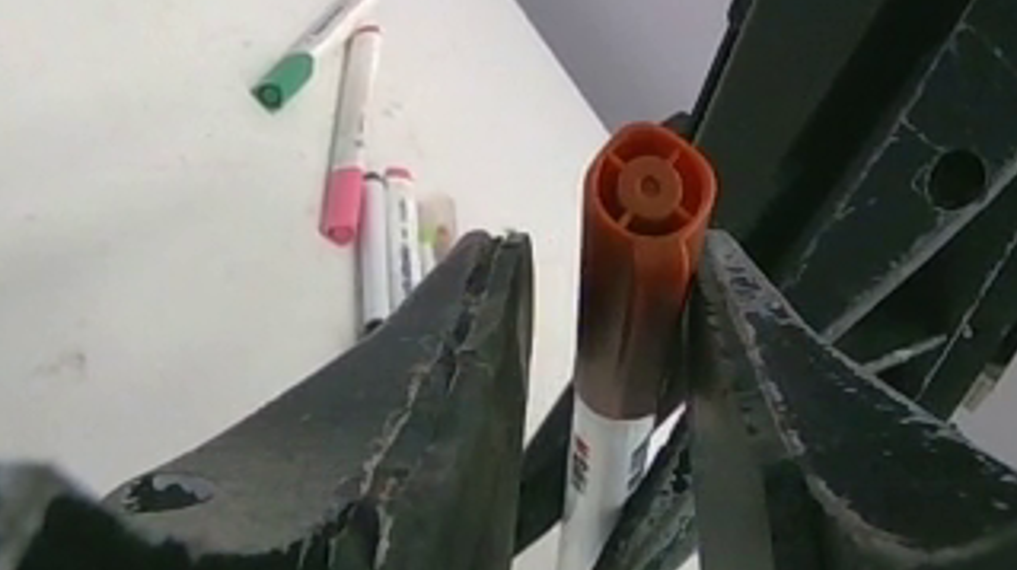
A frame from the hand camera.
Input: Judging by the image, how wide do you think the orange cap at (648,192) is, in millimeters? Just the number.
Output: 11
